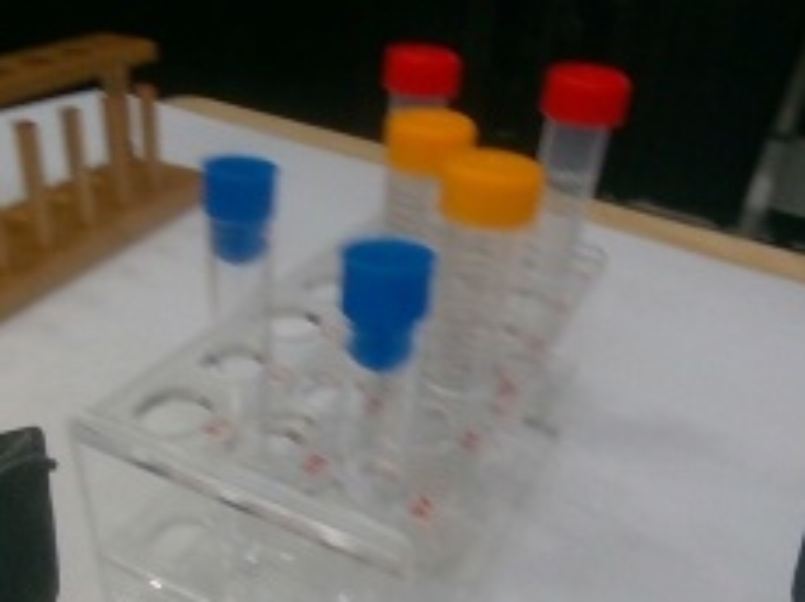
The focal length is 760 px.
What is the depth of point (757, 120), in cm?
189.1
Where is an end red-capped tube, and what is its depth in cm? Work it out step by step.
Position in the image: (586, 89)
Edges: (545, 90), (629, 98)
Size in the image = √((629 − 545)² + (98 − 90)²) = 84 px
True size ≈ 2.2 cm
Distance = focal length × true size / size in the image = 760 × 2.2 / 84 = 19.9 cm
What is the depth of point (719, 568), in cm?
23.3
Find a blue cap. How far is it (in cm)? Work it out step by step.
Position in the image: (386, 264)
Edges: (379, 370), (389, 240)
Size in the image = √((389 − 379)² + (370 − 240)²) = 130 px
True size ≈ 2.2 cm
Distance = focal length × true size / size in the image = 760 × 2.2 / 130 = 12.9 cm
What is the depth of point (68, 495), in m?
0.247
